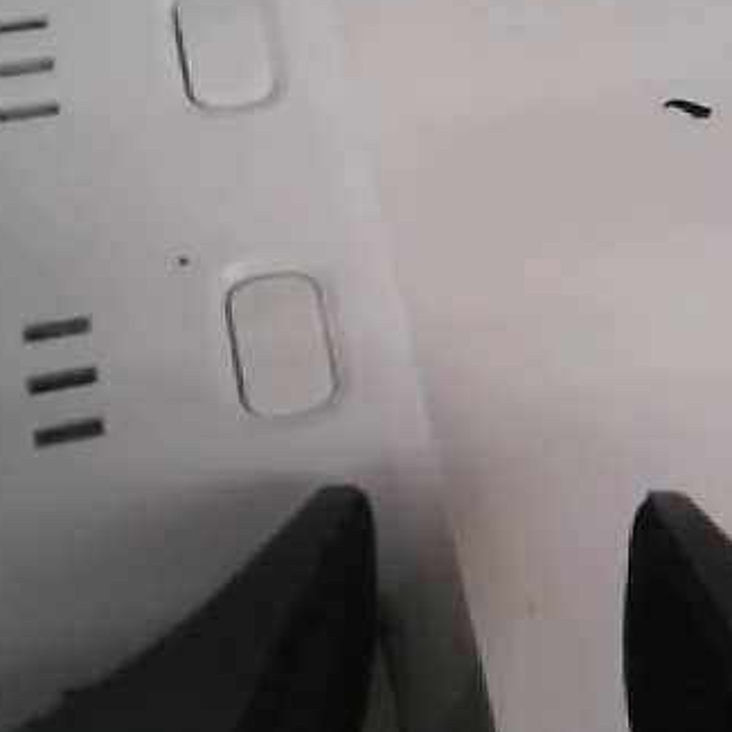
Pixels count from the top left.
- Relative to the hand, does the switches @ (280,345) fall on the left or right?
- left
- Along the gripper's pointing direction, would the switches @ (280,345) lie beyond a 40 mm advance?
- no
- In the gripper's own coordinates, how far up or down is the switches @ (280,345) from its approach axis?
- up by 23 mm
